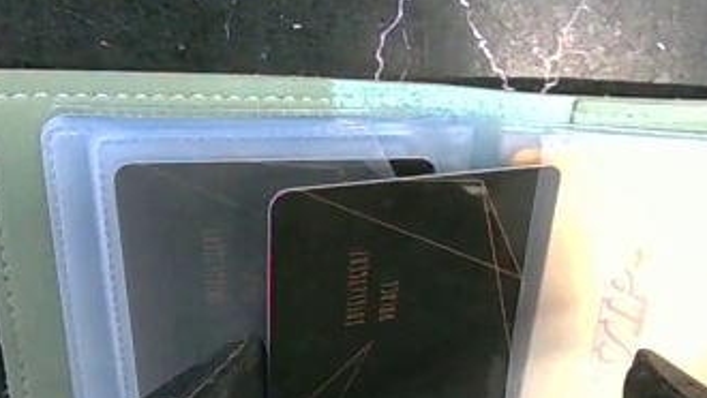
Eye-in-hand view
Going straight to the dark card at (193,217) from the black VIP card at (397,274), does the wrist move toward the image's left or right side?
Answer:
left
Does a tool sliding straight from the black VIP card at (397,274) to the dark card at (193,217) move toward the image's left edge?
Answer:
yes
